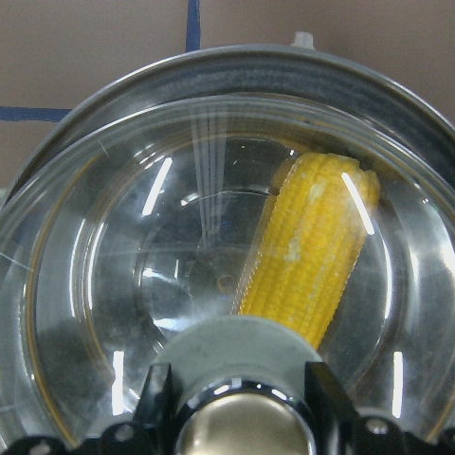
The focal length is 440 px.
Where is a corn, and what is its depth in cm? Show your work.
Location: (292, 284)
Edges: (265, 221), (355, 262)
Size in the image = √((355 − 265)² + (262 − 221)²) = 99 px
Physical size ≈ 5.1 cm
Distance from the camera = focal length × physical size / size in the image = 440 × 5.1 / 99 = 22.7 cm
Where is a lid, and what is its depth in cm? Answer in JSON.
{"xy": [153, 229], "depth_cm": 25.9}
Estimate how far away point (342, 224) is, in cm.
22.1
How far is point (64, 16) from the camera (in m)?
0.314
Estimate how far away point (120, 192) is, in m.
0.230
